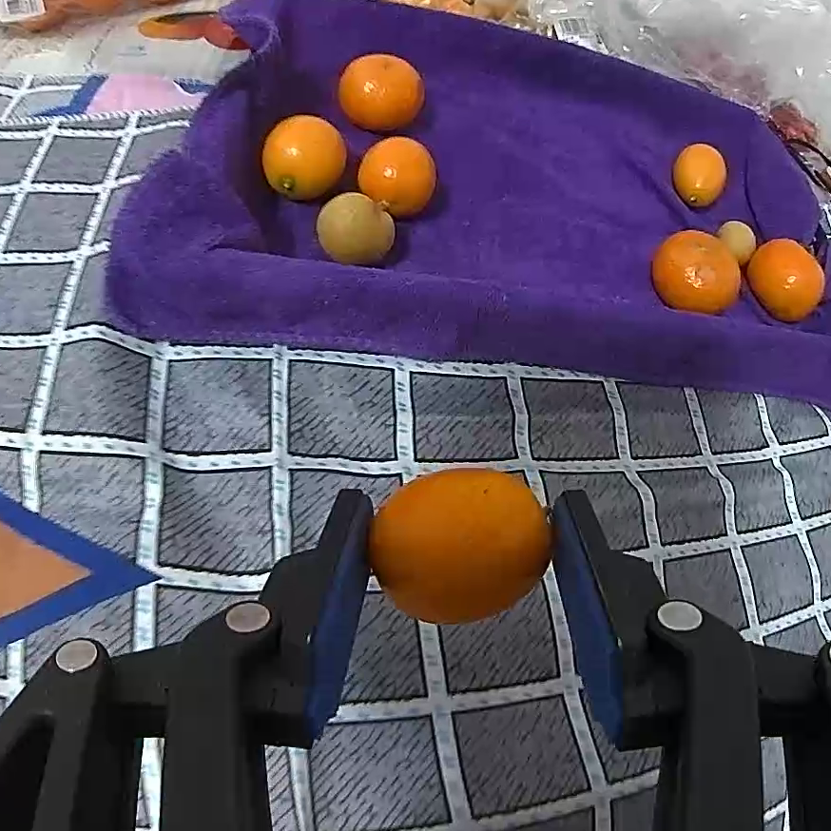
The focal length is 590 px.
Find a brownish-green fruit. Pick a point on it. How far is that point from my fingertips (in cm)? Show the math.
Where the fingertips would meet: at (460, 511), depth ≈ 13.1 cm
Brownish-green fruit: at (354, 228), depth ≈ 20.2 cm
Ahead = object depth − fingertip depth = 20.2 − 13.1 = 7.1 cm
Right of the fingertips ≈ -3.8 cm
Down from the fingertips ≈ -8.1 cm
Distance = √(ahead² + right² + down²) = √(7.1² + (-3.8)² + (-8.1)²) = 11.4 cm
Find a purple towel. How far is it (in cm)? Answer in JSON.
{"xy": [545, 306], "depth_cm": 19.8}
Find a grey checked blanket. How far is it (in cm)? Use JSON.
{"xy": [241, 400], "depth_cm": 17.9}
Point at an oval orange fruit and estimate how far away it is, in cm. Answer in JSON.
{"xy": [463, 542], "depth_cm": 9.9}
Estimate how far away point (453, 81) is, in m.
0.305
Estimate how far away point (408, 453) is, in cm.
19.1
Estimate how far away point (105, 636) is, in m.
0.124
